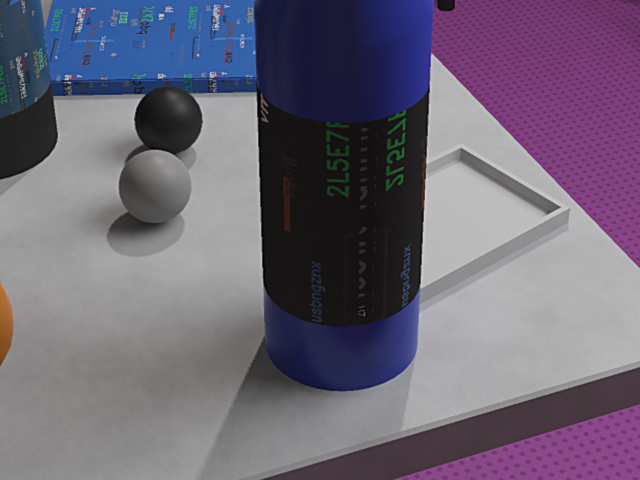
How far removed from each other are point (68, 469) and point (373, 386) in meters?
0.15

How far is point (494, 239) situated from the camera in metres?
0.80

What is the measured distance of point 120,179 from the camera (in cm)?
80.5

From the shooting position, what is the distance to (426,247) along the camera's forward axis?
79.6cm

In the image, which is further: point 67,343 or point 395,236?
point 67,343

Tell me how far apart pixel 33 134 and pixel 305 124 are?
280 mm

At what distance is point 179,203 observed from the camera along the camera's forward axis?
2.634ft

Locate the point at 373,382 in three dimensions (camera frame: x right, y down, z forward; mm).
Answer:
(25, 68, 709)

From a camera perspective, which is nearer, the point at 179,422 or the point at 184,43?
the point at 179,422

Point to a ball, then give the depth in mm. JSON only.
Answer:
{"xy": [168, 119], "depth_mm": 848}

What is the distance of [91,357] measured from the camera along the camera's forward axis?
28.70 inches

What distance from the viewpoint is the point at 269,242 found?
68.1cm

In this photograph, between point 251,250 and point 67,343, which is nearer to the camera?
point 67,343

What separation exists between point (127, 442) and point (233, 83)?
31.4cm

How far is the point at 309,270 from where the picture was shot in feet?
2.20

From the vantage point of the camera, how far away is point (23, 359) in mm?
728

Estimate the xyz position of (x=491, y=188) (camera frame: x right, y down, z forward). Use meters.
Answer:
(0.097, -0.029, 0.840)

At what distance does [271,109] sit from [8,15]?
23.5 cm
